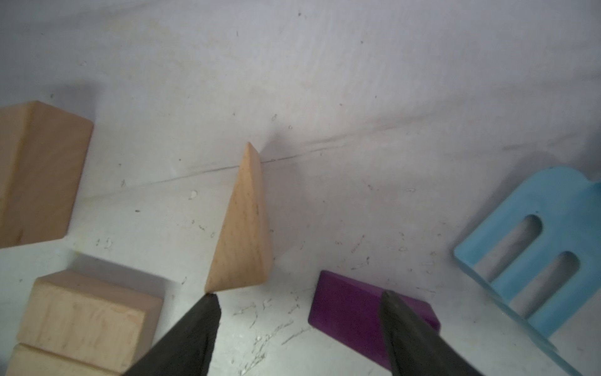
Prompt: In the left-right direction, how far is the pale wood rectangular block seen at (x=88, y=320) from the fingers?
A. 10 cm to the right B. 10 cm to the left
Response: B

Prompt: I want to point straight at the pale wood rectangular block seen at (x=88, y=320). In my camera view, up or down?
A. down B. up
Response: A

